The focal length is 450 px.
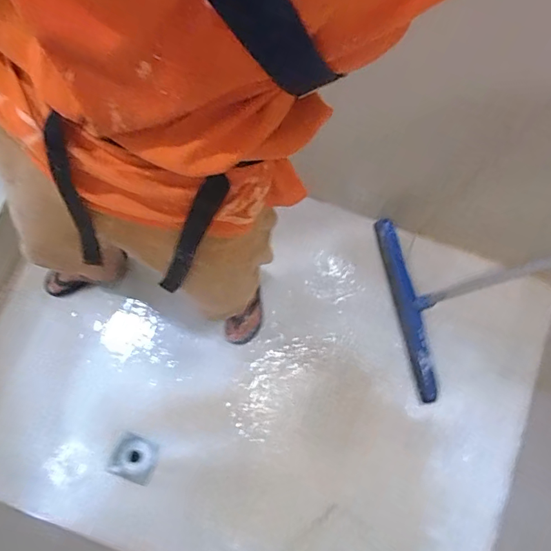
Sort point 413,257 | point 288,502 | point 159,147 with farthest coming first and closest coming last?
point 413,257
point 288,502
point 159,147

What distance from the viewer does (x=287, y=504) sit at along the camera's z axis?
47.10 inches

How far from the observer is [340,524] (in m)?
1.191

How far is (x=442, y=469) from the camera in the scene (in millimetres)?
1248

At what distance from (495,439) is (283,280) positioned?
73.2 cm

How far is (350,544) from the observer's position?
1.178 meters

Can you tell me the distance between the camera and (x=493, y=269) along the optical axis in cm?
121.8

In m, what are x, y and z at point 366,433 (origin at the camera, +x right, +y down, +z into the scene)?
(0.254, 0.445, 1.264)

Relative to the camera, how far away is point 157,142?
34.6 centimetres

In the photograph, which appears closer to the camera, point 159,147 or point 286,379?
point 159,147

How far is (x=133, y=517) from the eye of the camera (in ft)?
3.845

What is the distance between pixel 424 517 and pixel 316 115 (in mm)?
1197

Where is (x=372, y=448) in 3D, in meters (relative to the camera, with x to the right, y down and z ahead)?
(0.270, 0.481, 1.254)

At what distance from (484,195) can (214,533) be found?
1159 millimetres

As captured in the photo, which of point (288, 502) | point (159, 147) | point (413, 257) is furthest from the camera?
point (413, 257)

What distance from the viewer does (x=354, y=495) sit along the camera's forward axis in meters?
1.215

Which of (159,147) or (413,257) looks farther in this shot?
(413,257)

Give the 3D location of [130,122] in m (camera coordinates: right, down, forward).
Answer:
(-0.106, -0.112, 0.329)

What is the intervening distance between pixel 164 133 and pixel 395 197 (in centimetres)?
111.4

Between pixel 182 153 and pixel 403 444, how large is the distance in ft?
3.780

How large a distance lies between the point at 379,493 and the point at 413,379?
32.2cm

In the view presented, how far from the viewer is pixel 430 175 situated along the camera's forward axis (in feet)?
4.336

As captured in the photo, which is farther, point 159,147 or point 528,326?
point 528,326
